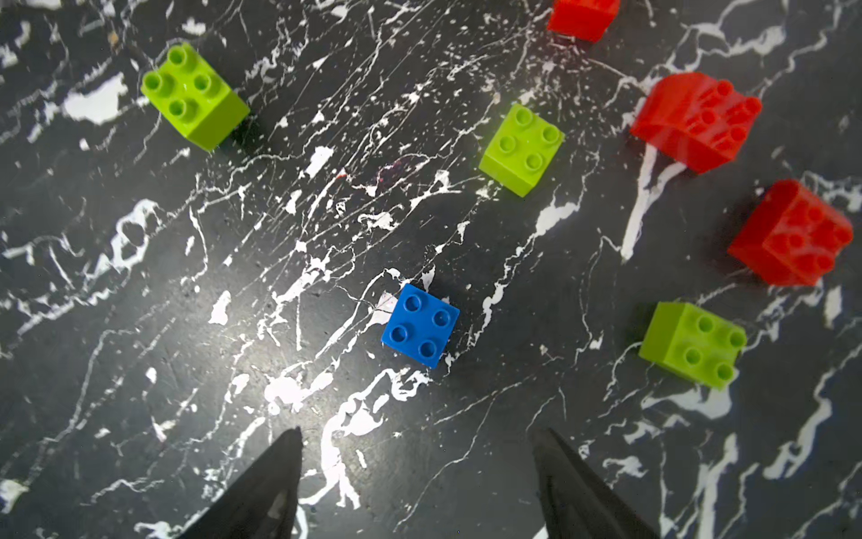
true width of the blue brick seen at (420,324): 32 mm
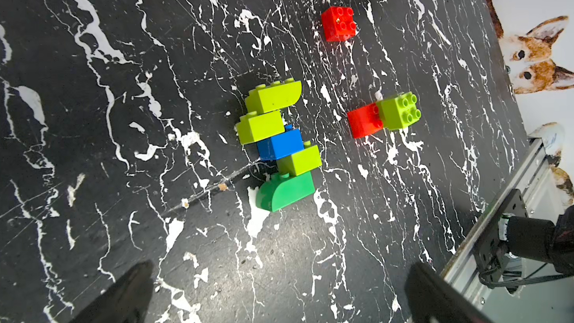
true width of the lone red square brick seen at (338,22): 36 mm
